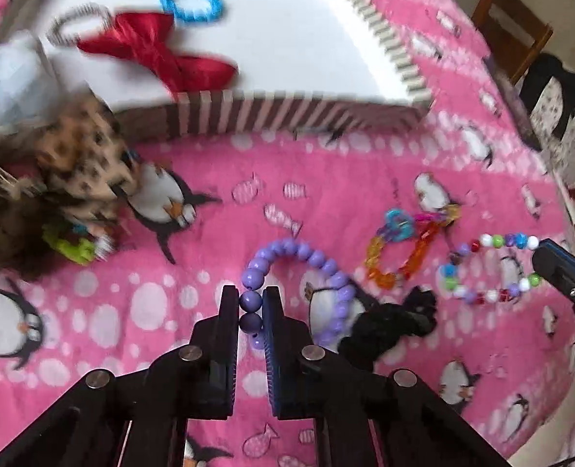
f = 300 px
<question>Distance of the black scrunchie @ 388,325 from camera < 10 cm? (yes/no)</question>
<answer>no</answer>
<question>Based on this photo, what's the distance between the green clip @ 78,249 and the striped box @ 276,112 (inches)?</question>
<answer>5.1 in</answer>
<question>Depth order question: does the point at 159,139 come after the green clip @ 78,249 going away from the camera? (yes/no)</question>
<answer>yes</answer>
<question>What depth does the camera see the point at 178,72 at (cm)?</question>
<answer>15.1 cm</answer>
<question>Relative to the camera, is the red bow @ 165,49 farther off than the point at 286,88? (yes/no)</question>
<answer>no</answer>
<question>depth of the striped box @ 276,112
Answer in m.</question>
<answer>0.161 m</answer>
